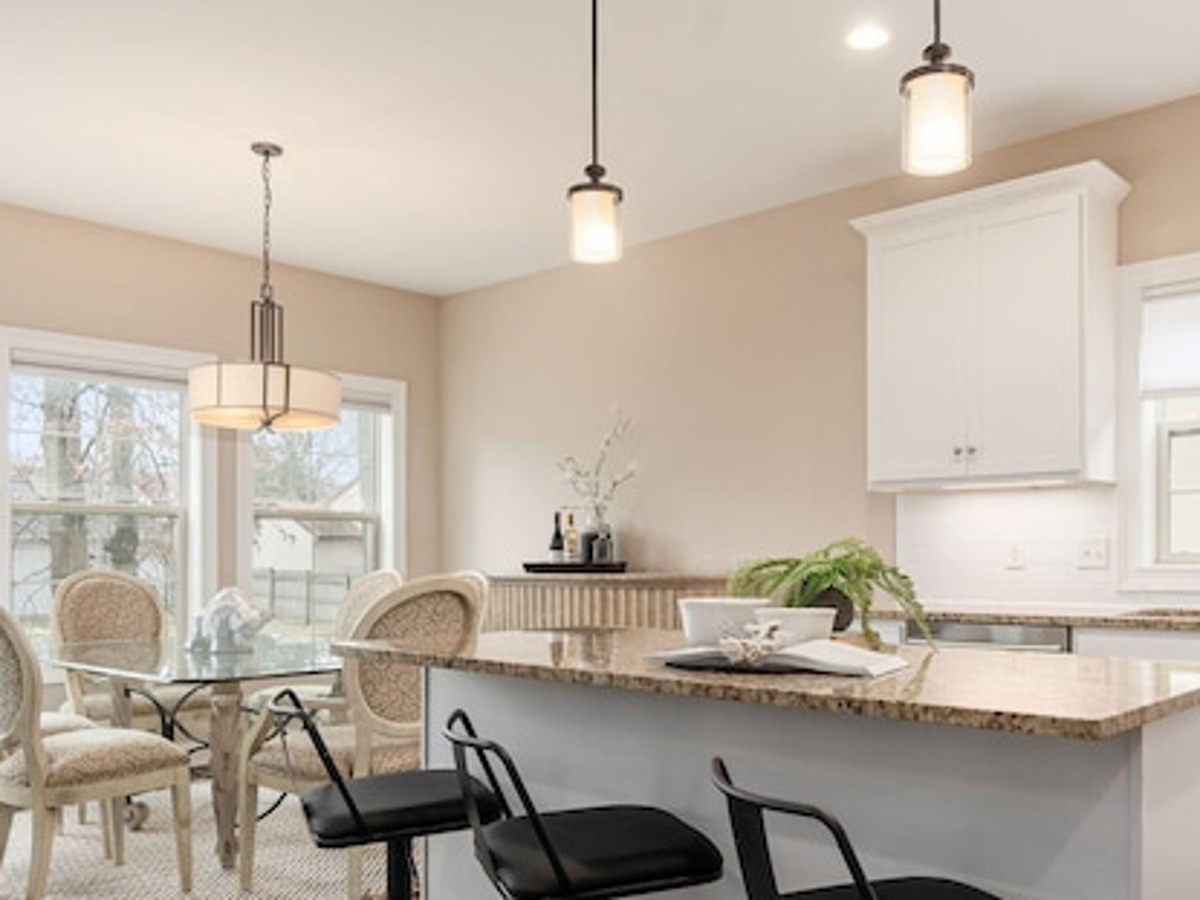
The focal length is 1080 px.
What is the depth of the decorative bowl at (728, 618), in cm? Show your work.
Opposite edges: (678, 604), (767, 604)
True size ≈ 17.1 cm
Apparent size = 767 − 678 = 89 px
Distance from the camera = focal length × true size / apparent size = 1080 × 17.1 / 89 = 207.5 cm
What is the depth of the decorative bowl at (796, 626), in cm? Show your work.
Opposite edges: (757, 625), (834, 625)
True size ≈ 14.1 cm
Apparent size = 834 − 757 = 77 px
Distance from the camera = focal length × true size / apparent size = 1080 × 14.1 / 77 = 197.8 cm
